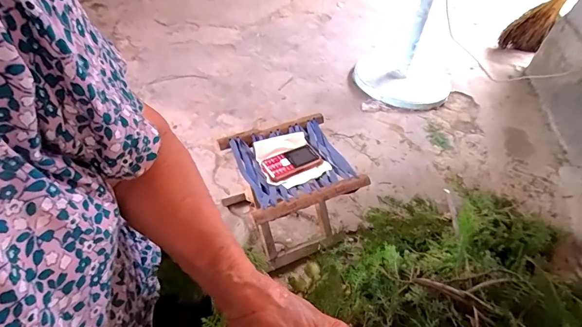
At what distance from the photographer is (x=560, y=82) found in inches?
50.30

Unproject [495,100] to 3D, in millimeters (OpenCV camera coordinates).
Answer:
(814, -251, 1375)

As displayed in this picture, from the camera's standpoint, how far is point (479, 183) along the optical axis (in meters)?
1.050

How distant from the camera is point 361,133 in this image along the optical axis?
1.171 meters

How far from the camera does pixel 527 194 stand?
1019 millimetres

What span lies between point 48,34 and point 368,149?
1007 mm

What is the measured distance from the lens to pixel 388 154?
1.108 metres

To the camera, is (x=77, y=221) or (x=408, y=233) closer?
(x=77, y=221)

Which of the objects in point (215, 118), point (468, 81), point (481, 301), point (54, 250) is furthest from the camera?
point (468, 81)

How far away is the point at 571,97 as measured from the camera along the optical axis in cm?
122.4

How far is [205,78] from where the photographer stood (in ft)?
4.250

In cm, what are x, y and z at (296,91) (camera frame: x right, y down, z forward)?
(1.9, -27.0, 129.9)

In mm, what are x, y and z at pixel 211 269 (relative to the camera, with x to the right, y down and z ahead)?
(-60, 80, 261)

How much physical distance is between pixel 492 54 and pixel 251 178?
154.0cm

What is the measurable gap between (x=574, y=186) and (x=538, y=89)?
0.527 metres

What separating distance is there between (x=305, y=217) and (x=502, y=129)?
32.65 inches

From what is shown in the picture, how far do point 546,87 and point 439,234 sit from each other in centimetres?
94.2

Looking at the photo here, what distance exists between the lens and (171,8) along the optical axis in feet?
5.415

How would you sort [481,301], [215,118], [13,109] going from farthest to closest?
1. [215,118]
2. [481,301]
3. [13,109]

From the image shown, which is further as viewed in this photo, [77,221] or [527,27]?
[527,27]

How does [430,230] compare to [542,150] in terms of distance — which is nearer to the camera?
[430,230]

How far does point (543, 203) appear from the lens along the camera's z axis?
3.325 ft

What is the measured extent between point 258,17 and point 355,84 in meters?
0.643
